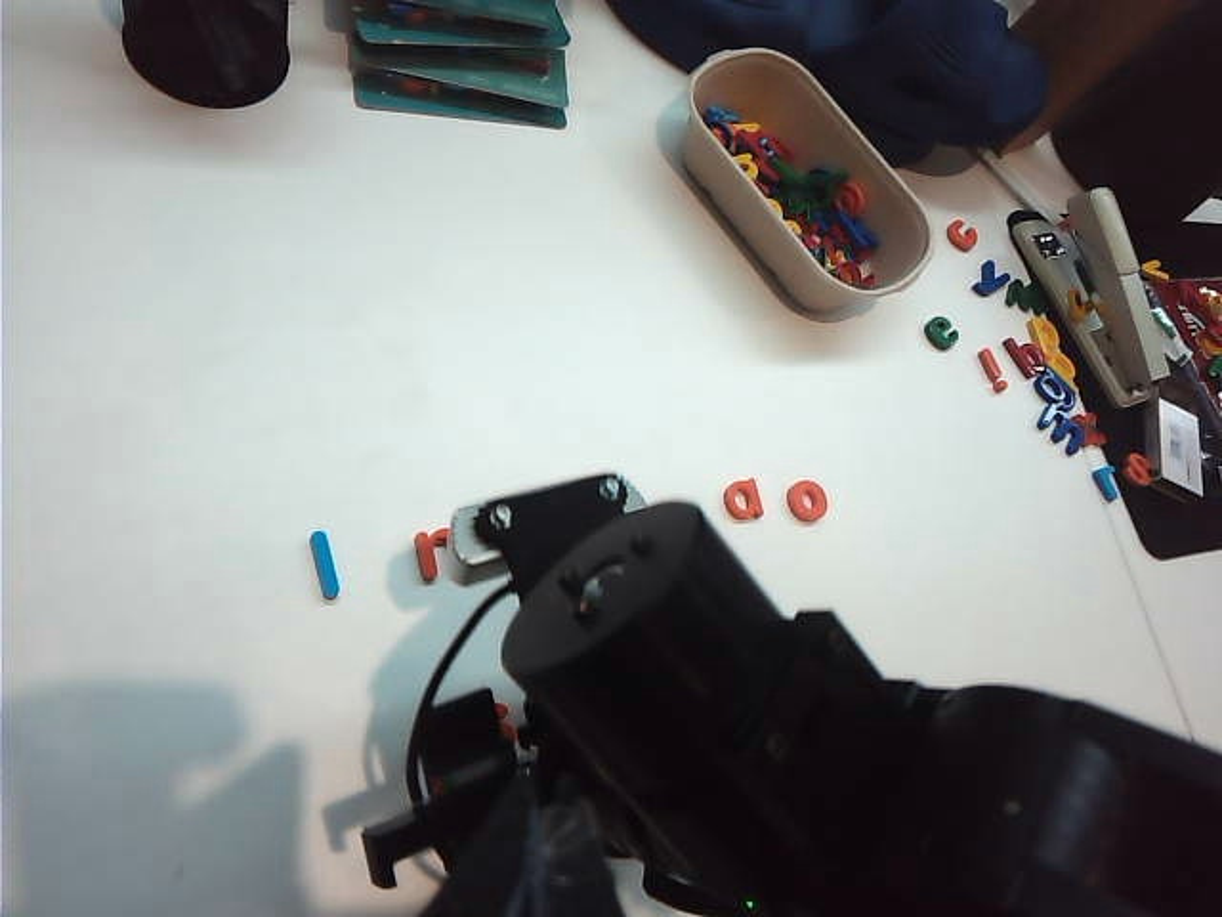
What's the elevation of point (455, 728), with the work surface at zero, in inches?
Approximately 3.8 inches.

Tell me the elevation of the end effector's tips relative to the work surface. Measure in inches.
Approximately 12.2 inches.

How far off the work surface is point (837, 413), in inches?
Approximately 0.0 inches.

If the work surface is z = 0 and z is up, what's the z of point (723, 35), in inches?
Approximately 1.4 inches.

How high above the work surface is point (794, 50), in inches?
Approximately 2.0 inches.

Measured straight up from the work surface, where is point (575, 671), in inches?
Approximately 9.1 inches.

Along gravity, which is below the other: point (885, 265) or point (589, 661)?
Point (885, 265).

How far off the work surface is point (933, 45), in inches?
Approximately 3.7 inches.

